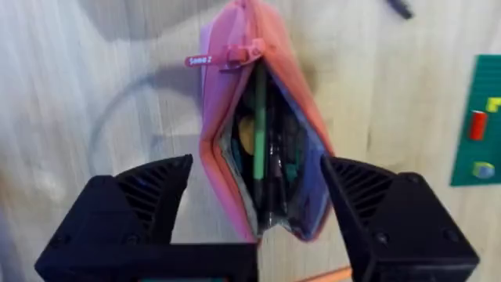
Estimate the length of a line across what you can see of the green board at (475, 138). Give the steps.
True span: about 15.1 cm
Edge pixels: (475, 64), (475, 184)
Span in pixels = 184 - 64 = 120 px
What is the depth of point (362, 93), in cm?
31.4
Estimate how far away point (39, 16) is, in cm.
25.4
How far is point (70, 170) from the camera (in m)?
0.294
